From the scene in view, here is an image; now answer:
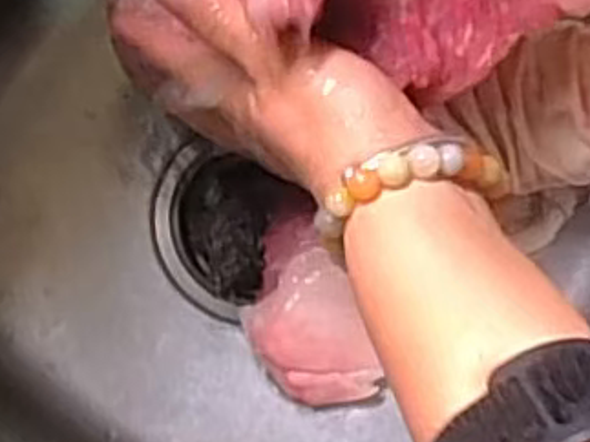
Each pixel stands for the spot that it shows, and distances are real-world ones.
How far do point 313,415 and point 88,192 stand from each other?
161mm

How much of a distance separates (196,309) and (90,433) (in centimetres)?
8.1

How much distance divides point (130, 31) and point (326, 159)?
12.0 centimetres

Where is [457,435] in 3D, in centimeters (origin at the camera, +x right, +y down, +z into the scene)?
(4.3, 5.8, 29.1)

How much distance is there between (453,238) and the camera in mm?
326

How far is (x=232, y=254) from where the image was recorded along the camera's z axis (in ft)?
1.71

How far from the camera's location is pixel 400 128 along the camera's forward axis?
0.34 metres

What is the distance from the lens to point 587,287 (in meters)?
0.54

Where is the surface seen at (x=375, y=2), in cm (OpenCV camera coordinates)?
(2.8, -7.7, 37.9)

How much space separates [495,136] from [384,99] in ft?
0.37

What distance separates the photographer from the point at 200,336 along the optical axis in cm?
53.7

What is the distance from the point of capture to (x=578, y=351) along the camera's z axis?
29.2 centimetres

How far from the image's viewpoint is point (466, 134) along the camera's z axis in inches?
17.64

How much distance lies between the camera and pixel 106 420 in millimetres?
513

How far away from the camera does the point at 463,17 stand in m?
0.38

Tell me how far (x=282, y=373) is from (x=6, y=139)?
7.22 inches

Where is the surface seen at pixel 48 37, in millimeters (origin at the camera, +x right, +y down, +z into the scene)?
(-127, -95, 545)

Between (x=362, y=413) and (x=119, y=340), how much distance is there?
4.93 inches
